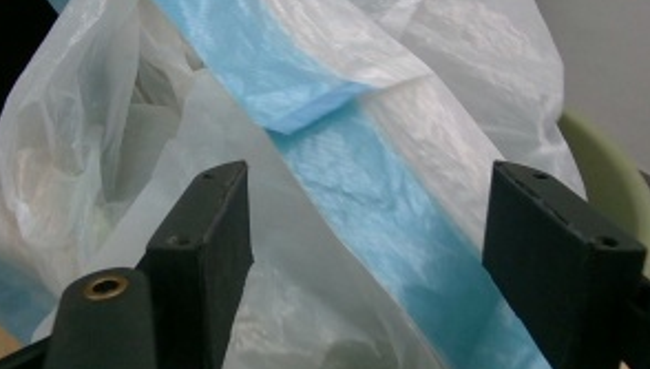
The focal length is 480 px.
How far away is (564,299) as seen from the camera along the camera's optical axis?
7.6 centimetres

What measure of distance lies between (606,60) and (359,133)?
180.8cm

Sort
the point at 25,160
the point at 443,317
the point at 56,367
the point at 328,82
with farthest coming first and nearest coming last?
the point at 25,160
the point at 328,82
the point at 443,317
the point at 56,367

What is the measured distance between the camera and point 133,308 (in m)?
0.062

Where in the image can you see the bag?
(301, 71)

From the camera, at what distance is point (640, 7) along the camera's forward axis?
1.483 m

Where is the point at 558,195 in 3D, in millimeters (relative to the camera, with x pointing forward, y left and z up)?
(87, -42, -2)

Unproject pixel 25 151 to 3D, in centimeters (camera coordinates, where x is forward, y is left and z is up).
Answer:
(16.8, 10.5, 1.2)

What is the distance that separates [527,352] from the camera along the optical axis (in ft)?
0.336

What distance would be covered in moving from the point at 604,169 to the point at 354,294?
5.12 inches

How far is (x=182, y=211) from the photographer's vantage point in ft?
0.267

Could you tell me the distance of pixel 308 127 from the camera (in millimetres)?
138

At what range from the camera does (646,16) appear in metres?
1.478

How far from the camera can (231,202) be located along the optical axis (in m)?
0.087

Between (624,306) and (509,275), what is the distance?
0.076 ft

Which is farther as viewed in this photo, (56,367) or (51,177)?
(51,177)

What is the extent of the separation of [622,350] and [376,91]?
0.084 m

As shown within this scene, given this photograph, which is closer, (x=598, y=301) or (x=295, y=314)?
(x=598, y=301)
